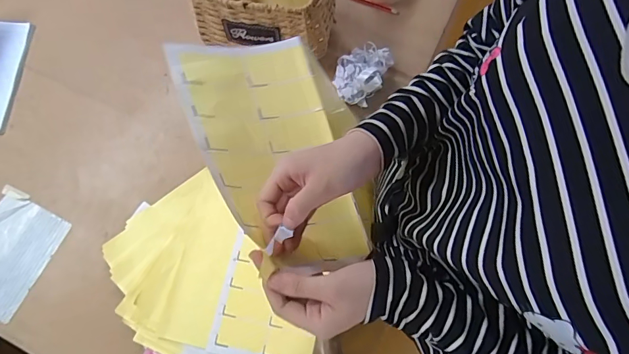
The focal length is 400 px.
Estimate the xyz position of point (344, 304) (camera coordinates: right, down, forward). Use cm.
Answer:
(2.5, 10.8, 34.2)

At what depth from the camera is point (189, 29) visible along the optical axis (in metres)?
0.827

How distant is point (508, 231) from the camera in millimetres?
288

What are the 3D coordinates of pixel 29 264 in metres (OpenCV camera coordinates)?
(-0.515, 0.159, 0.732)

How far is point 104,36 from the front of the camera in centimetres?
84.6

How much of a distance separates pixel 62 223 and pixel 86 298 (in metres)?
0.155

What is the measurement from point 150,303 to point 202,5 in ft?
1.672

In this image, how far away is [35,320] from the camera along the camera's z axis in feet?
2.268

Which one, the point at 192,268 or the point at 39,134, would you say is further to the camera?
the point at 39,134

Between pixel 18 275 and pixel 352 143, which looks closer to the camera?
pixel 352 143

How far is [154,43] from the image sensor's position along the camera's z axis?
83.3cm

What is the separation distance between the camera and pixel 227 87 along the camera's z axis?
1.603 feet

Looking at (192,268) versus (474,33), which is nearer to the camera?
(474,33)

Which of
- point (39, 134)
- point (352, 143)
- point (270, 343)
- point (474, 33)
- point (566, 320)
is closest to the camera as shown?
point (566, 320)

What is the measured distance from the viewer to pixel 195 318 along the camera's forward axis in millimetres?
676

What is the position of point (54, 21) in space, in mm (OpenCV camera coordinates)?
(-559, -334, 867)

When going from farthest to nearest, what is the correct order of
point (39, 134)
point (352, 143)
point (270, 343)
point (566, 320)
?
point (39, 134) → point (270, 343) → point (352, 143) → point (566, 320)

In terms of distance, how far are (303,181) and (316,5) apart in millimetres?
414

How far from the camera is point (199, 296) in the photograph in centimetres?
68.8

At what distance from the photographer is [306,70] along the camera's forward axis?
0.528m

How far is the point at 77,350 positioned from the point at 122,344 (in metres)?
0.073

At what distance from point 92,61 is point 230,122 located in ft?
1.809

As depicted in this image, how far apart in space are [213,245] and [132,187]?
206mm
